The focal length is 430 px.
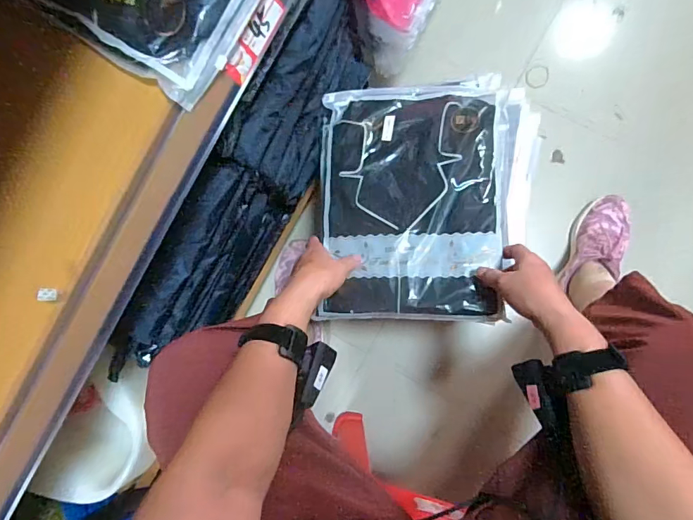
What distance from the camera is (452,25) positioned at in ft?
2.90

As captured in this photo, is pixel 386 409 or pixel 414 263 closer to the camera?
pixel 414 263

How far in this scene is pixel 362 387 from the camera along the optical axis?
0.87 m

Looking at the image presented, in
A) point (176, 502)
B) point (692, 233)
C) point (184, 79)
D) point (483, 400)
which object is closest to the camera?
point (176, 502)

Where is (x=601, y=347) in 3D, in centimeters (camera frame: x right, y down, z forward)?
(23.4, 8.1, 38.2)

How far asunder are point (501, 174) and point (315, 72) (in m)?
0.28

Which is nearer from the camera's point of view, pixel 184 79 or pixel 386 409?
pixel 184 79

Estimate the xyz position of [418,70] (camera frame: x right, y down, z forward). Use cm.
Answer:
(14.7, -37.8, 87.9)

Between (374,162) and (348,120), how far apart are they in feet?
0.25

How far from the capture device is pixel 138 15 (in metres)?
0.40

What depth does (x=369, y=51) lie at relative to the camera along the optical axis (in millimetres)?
717

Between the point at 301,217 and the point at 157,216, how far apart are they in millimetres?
446

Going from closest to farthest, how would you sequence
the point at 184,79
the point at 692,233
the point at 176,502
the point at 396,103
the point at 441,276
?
the point at 176,502
the point at 184,79
the point at 441,276
the point at 396,103
the point at 692,233

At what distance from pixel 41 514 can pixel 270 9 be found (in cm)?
80.4

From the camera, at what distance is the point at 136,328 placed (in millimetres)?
540

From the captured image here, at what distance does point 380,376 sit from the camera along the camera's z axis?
0.87m

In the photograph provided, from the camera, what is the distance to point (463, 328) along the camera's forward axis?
0.84m

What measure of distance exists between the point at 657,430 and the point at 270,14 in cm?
51.0

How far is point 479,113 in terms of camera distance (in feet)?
1.97

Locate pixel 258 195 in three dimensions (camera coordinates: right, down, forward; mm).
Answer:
(-123, -90, 622)

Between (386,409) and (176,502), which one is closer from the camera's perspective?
(176,502)

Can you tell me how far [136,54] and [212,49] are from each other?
0.07m

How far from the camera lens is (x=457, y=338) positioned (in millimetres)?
840
